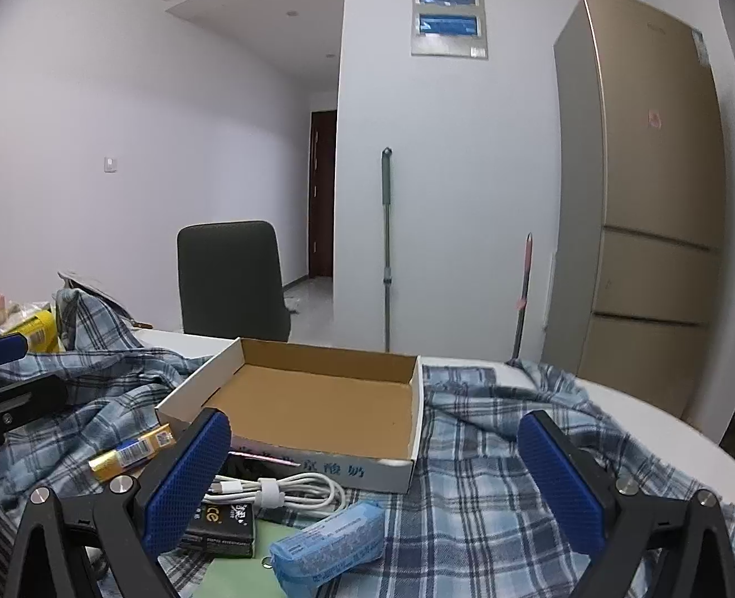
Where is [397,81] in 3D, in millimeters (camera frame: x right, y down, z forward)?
(125, -931, 1248)

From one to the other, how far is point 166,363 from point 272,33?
9.701 ft

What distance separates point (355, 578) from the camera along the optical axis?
0.544 feet

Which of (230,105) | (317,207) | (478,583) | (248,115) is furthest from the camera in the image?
(317,207)

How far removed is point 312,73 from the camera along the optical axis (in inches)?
125.55

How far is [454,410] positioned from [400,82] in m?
1.372

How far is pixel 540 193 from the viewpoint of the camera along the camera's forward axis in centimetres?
122.6

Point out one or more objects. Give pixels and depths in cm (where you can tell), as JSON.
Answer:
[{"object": "tissue pack", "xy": [329, 548], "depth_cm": 14.8}, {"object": "cloth", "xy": [485, 498], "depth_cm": 23.4}, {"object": "cable", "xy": [284, 492]}, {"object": "box", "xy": [317, 403], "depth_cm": 36.9}]

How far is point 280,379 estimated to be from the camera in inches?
16.32

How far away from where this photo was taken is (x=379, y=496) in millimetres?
242

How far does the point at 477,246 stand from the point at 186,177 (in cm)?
199.3

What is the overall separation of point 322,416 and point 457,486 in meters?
0.159

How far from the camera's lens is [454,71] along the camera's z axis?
1.178 m

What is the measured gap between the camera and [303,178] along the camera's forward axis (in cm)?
403.6

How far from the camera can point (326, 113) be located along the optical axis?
12.594 feet

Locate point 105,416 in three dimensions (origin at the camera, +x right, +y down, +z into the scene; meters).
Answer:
(-0.286, 0.124, 0.274)

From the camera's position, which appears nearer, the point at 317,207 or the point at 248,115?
the point at 248,115

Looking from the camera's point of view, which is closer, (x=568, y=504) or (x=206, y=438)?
(x=568, y=504)
